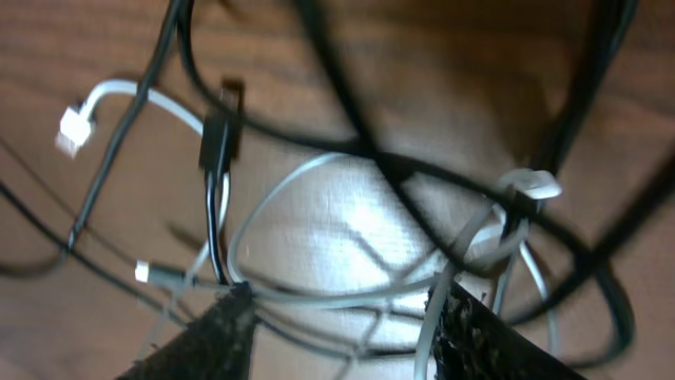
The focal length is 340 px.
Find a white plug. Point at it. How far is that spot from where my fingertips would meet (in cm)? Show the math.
Where the fingertips would meet: pixel (333, 314), depth ≈ 9.5 cm
White plug: pixel (76, 130), depth ≈ 18.7 cm
Forward = object depth − fingertip depth = 18.7 − 9.5 = 9.2 cm
Right of the fingertips ≈ -14.2 cm
Down from the fingertips ≈ -6.7 cm
Straight-line distance = √(forward² + right² + down²) = √(9.2² + (-14.2)² + (-6.7)²) = 18.2 cm
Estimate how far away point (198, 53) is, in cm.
15.3
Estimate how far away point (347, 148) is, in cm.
14.9
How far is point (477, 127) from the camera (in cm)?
13.2
